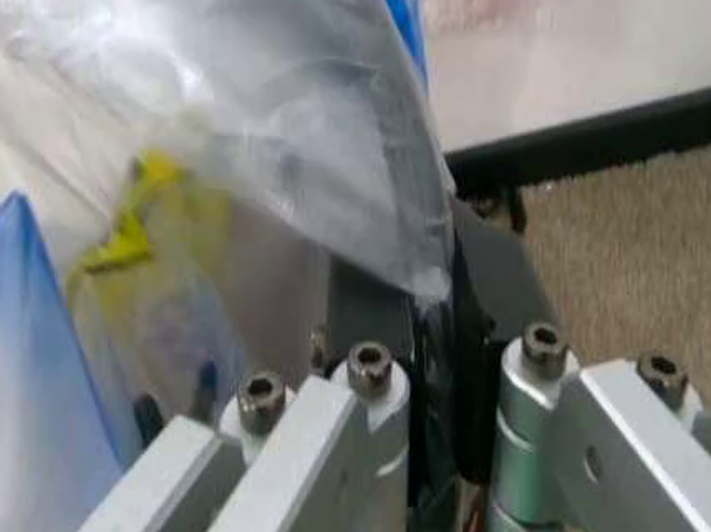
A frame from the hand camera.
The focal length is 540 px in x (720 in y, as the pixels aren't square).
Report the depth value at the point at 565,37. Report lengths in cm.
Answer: about 42.8 centimetres
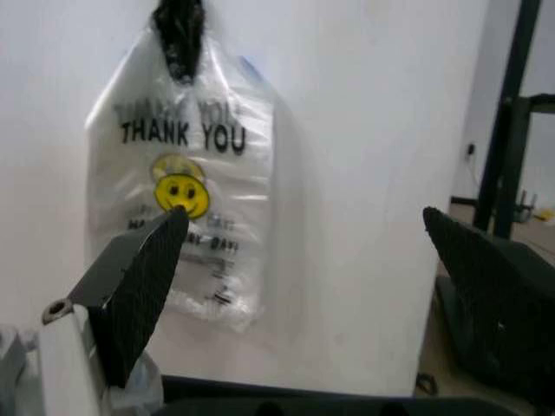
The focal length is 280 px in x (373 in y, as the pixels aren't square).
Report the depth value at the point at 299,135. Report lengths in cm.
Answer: about 50.4 centimetres
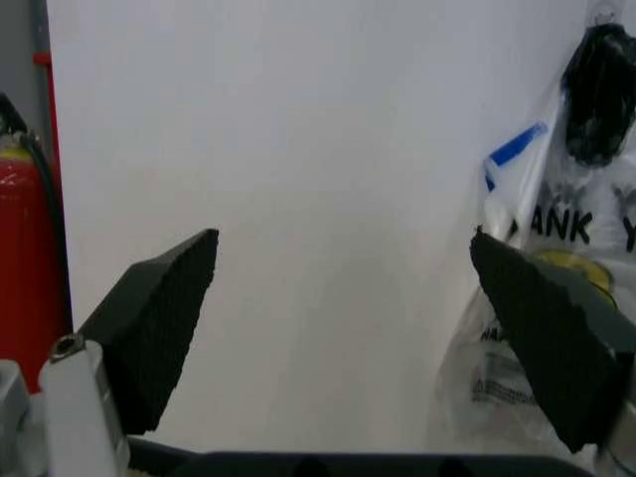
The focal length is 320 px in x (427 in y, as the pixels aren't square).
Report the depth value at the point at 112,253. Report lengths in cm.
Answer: about 54.5 centimetres
